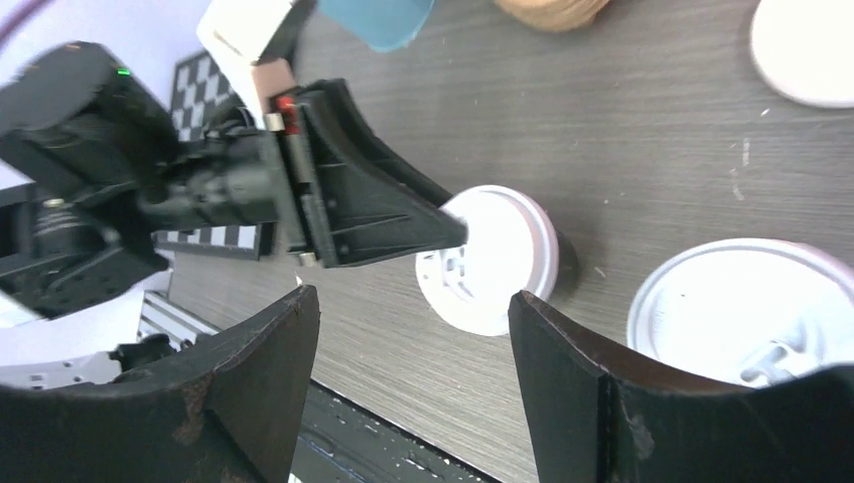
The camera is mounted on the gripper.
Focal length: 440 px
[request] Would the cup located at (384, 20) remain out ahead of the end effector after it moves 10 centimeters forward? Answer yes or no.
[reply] yes
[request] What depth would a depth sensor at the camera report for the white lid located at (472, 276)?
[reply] 25.3 centimeters.
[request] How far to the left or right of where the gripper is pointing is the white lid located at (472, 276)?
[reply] Roughly 3.3 centimeters right for the white lid located at (472, 276).
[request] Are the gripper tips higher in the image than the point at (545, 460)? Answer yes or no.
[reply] Yes.
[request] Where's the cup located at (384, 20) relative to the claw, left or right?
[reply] Left, as far as I can tell.
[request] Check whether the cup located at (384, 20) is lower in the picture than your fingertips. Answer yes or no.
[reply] No.
